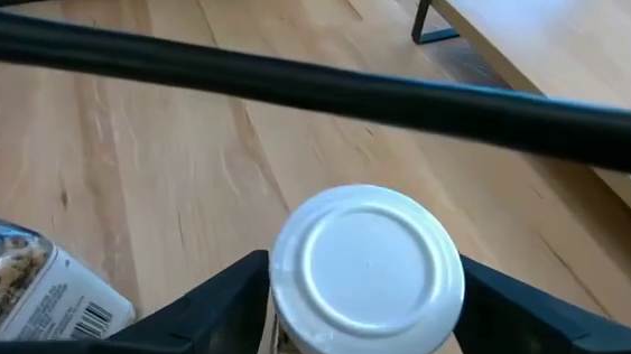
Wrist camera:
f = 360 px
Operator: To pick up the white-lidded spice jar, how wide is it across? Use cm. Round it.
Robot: 4 cm
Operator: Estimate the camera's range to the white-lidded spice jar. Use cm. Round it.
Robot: 8 cm
